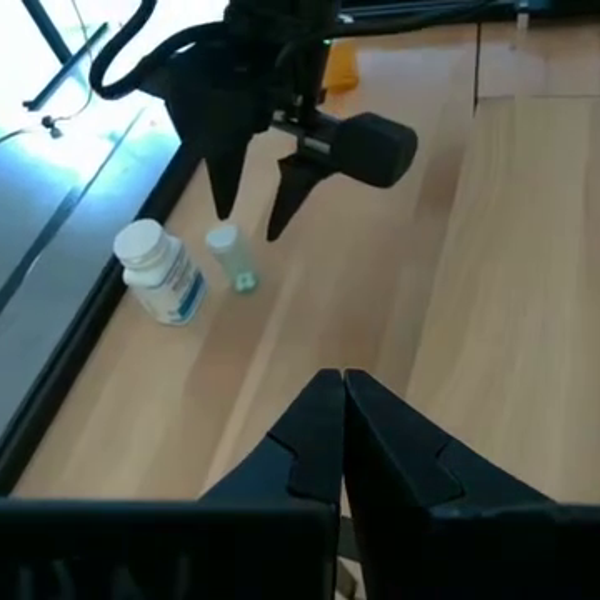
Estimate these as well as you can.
the white bottle near (164, 277) grip opening - 5.2 cm.
the white bottle near (164, 277) major axis length - 8.8 cm.
